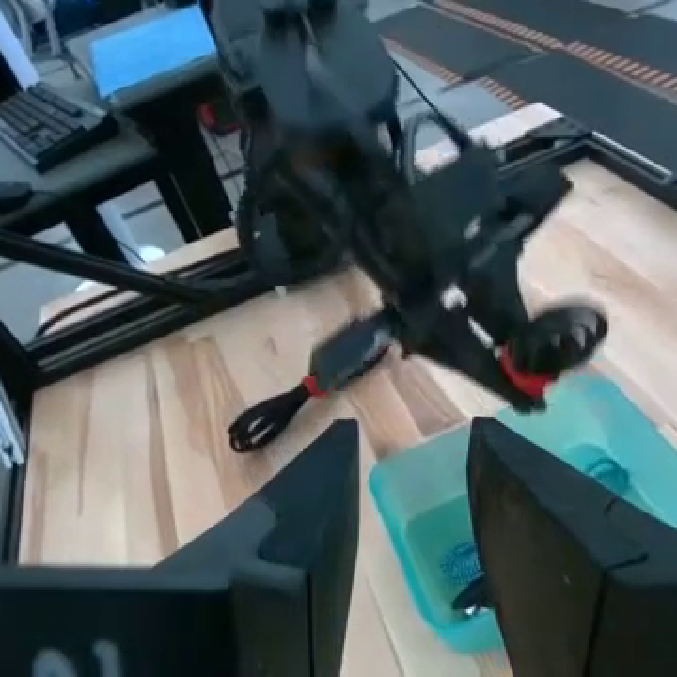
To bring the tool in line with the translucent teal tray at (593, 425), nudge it right.
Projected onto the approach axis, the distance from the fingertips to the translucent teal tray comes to 31 centimetres.
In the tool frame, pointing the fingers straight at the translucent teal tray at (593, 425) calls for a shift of 17 centimetres right and 17 centimetres down.
